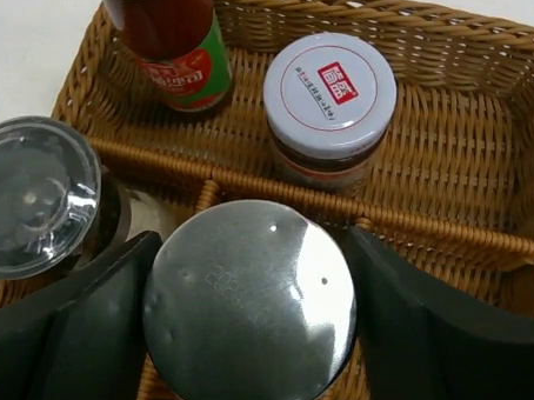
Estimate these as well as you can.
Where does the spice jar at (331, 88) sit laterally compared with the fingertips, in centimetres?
3.4 centimetres right
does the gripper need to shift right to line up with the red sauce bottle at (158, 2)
no
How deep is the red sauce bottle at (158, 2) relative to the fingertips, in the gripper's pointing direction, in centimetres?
11.3 centimetres
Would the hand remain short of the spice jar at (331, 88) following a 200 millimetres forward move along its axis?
no
